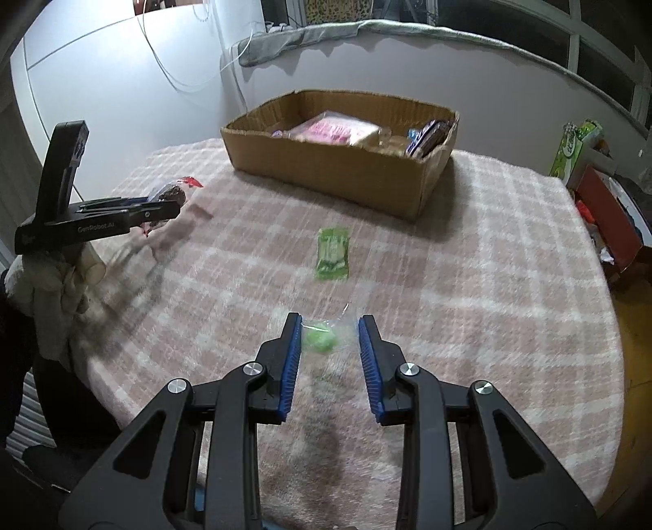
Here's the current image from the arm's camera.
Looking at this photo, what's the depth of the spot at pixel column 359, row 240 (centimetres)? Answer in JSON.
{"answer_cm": 20.7}

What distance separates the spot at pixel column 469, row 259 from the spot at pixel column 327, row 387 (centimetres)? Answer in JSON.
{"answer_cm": 14.6}

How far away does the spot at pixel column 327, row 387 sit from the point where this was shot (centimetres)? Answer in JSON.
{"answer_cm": 13.3}

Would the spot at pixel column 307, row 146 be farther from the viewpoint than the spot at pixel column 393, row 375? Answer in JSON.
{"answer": true}

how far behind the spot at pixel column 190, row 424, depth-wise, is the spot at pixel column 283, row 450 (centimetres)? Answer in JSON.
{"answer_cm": 5.7}

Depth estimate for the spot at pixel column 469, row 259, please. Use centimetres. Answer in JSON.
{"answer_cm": 18.1}

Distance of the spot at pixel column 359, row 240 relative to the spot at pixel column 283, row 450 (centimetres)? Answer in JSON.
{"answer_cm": 16.5}

